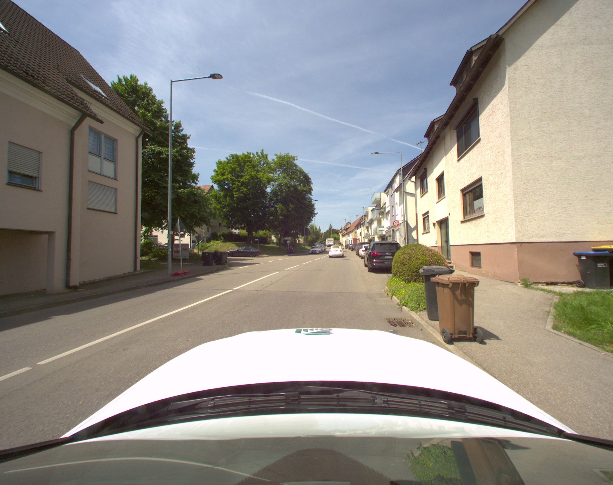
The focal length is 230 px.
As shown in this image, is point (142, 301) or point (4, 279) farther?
point (4, 279)

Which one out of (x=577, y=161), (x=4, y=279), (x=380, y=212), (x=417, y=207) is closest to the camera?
(x=577, y=161)

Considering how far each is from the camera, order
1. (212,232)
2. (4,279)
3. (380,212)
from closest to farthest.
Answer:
1. (4,279)
2. (380,212)
3. (212,232)

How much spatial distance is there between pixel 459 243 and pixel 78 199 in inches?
637

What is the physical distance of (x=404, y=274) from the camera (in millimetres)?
6874

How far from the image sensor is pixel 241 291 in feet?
25.4

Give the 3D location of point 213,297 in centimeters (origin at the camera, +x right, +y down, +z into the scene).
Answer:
(-292, 167, 690)

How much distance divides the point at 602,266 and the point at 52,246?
1707 centimetres

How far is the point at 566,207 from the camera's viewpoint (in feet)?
21.0

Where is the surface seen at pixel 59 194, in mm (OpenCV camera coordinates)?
(-9313, -1686, 8483)

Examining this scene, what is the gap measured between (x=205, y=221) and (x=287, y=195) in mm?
21450

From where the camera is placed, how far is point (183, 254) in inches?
879

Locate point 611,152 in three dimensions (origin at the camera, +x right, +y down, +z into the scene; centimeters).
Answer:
(823, -240, 628)

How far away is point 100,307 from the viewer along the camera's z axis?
5.89 m

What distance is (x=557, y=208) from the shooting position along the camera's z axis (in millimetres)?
6421

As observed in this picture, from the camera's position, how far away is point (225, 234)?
1617 inches

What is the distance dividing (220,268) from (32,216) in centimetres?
879

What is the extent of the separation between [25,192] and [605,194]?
57.6ft

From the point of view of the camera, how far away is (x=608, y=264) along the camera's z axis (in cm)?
579

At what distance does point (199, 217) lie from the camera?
1823 centimetres

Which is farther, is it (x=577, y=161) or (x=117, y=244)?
(x=117, y=244)

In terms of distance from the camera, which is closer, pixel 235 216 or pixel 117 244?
pixel 117 244

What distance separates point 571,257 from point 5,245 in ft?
60.2
